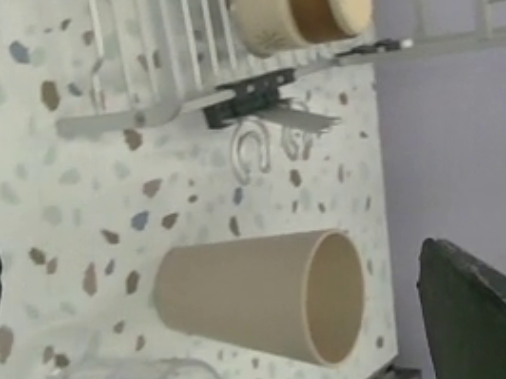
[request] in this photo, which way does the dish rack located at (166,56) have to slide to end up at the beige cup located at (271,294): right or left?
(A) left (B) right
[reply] B
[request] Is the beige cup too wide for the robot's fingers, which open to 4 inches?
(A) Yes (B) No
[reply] B
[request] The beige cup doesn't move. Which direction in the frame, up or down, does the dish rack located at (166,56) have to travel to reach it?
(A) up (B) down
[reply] B
